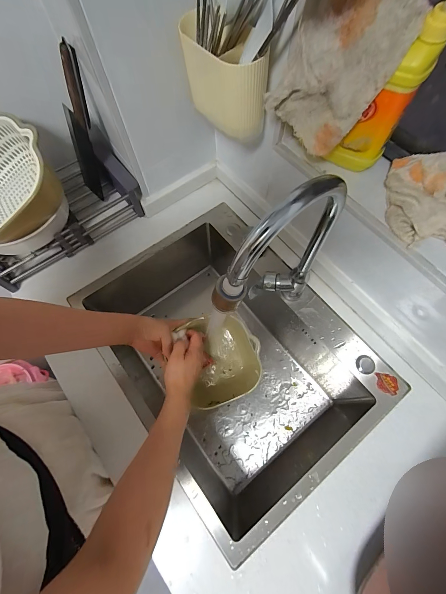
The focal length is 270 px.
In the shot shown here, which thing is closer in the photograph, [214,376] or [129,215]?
[214,376]

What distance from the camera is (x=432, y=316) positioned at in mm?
492

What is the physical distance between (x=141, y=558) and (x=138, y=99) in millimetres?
795

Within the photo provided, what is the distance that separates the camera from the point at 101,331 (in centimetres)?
41.3

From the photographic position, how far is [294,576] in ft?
1.331

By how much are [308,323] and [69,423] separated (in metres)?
0.478

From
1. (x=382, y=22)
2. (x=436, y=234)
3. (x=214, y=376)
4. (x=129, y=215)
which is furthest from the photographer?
(x=129, y=215)

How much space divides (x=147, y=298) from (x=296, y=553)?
0.631 meters

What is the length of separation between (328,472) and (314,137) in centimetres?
56.5

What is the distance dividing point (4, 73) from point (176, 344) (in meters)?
0.619

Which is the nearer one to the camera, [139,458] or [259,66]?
[139,458]

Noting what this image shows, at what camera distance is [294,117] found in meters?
0.425

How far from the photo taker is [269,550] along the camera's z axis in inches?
16.45

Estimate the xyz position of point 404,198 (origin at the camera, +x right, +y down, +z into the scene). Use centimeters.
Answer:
(28.4, -15.3, 41.9)

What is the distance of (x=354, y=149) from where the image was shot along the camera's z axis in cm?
44.3

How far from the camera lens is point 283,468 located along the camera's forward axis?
61.1 centimetres

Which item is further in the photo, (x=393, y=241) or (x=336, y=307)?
(x=336, y=307)

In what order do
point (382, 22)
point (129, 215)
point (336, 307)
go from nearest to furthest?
point (382, 22) → point (336, 307) → point (129, 215)

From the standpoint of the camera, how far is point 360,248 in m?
0.512

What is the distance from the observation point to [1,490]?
26.5cm

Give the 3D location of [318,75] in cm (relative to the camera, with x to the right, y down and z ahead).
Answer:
(13.6, -31.4, 38.8)

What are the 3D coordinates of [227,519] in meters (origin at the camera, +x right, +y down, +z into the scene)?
(0.009, 0.428, 0.499)

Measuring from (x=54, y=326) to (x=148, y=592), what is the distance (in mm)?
1250
